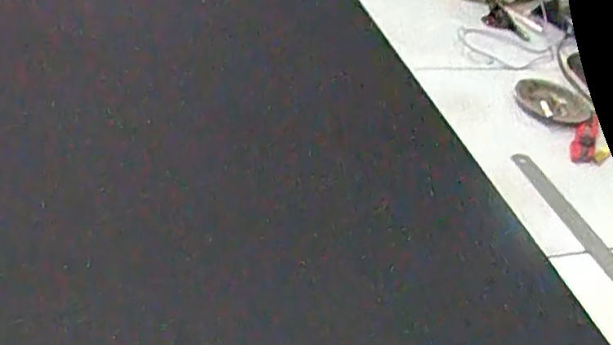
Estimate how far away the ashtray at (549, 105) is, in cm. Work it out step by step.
Endpoints: (513, 89), (592, 116)
Physical size: about 12.7 cm
Size in the image = sqrt((592 - 513)^2 + (116 - 89)^2) = 83 px
Focal length: about 570 px
Distance from the camera = focal length * physical size / size in the image = 570 * 12.7 / 83 = 87.2 cm
